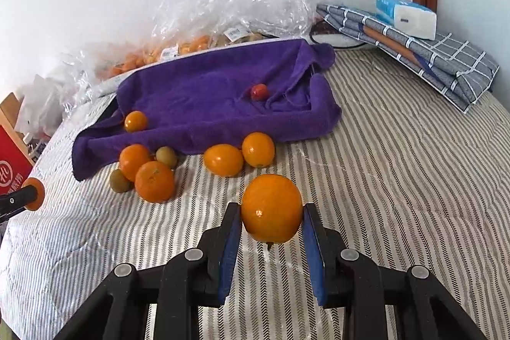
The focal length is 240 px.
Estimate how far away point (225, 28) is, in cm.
42.9
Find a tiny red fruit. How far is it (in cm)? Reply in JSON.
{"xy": [258, 92], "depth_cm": 28.7}
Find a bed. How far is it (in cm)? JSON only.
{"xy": [421, 157], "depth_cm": 20.5}
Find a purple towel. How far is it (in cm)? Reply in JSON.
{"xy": [209, 103], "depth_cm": 31.6}
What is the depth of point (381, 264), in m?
0.14
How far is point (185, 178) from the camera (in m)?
0.23
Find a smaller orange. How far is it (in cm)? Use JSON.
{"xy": [272, 208], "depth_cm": 10.6}
